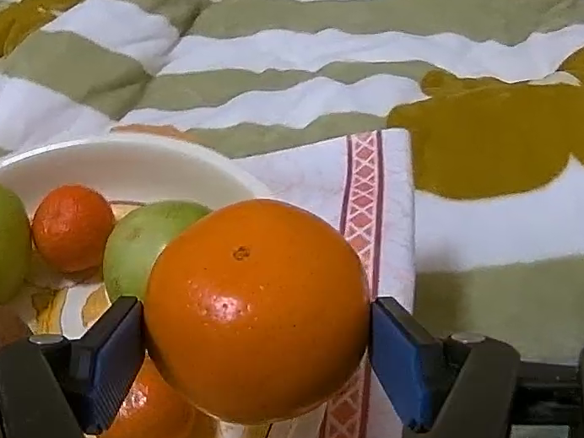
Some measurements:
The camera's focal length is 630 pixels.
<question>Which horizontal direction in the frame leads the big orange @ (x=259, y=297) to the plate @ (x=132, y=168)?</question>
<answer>left</answer>
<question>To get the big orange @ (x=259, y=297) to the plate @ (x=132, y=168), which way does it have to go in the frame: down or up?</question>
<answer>up</answer>
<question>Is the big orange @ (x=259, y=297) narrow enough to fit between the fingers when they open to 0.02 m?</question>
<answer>no</answer>
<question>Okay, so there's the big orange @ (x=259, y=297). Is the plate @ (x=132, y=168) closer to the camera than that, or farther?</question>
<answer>farther</answer>
